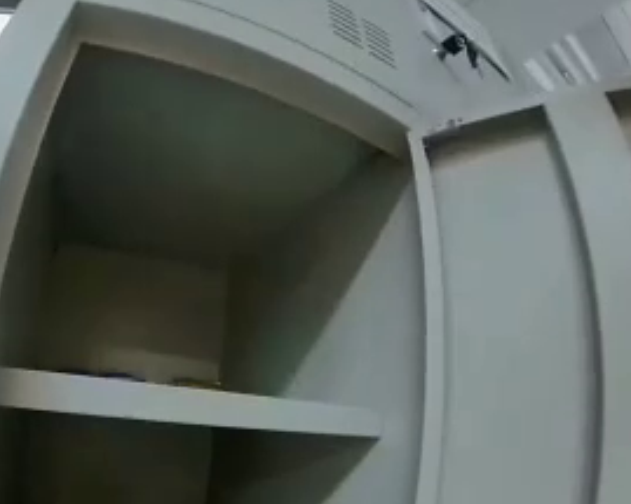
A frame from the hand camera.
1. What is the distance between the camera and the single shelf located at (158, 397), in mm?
168 millimeters.
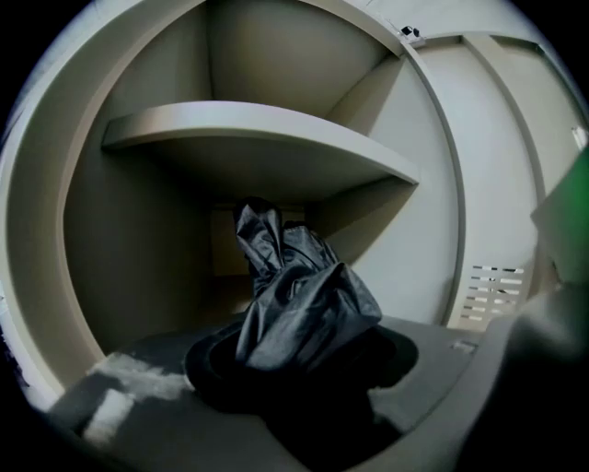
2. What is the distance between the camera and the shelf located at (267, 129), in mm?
80 millimeters.
